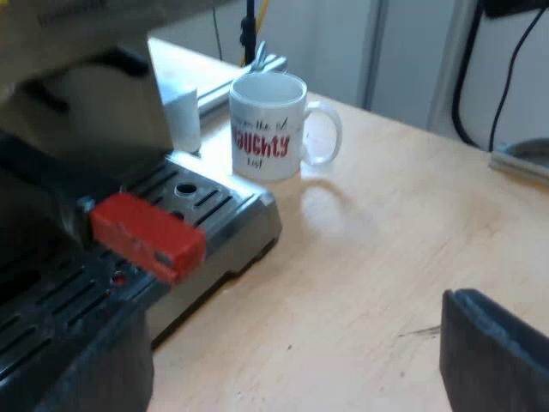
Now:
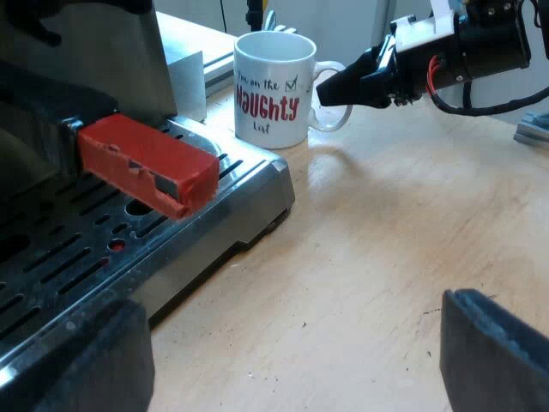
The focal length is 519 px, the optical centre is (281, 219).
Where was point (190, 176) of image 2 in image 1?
[181, 250]
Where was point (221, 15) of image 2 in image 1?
[216, 37]
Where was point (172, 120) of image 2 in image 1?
[168, 157]
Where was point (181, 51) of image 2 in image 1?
[177, 88]
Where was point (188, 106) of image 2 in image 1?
[183, 137]
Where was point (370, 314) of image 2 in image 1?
[348, 337]
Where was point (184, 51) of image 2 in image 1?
[179, 89]
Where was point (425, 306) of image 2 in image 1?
[400, 329]
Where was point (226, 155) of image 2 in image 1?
[217, 191]
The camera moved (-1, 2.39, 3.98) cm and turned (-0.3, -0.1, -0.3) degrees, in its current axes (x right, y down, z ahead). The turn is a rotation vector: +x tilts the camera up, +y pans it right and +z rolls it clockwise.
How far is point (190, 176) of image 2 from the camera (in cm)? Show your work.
Same point in image 1: (181, 250)
Lens distortion: small
Corrected for the turn = (181, 250) rotated by (0.3, 0.1, 0.3) degrees = (182, 247)
Disparity in y = 247 − 176 = 71 px
Pixels from centre = 247 − 219 = 28 px
Depth = (focal length × move down − pixels from centre × move ahead) ÷ disparity = (519 × 2.39 − 28 × 3.98) ÷ 71 = (1240.41 − 111.44) ÷ 71 = 1128.97 ÷ 71 = 15.9 cm
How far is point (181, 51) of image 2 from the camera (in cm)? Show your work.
Same point in image 1: (177, 88)
Lens distortion: small
Corrected for the turn = (177, 88) rotated by (0.3, 0.1, 0.3) degrees = (178, 85)
Disparity in y = 85 − 51 = 34 px
Pixels from centre = 85 − 219 = -134 px
Depth = (focal length × move down − pixels from centre × move ahead) ÷ disparity = (519 × 2.39 − (-134) × 3.98) ÷ 34 = (1240.41 − (-533.32)) ÷ 34 = 1773.73 ÷ 34 = 52.2 cm
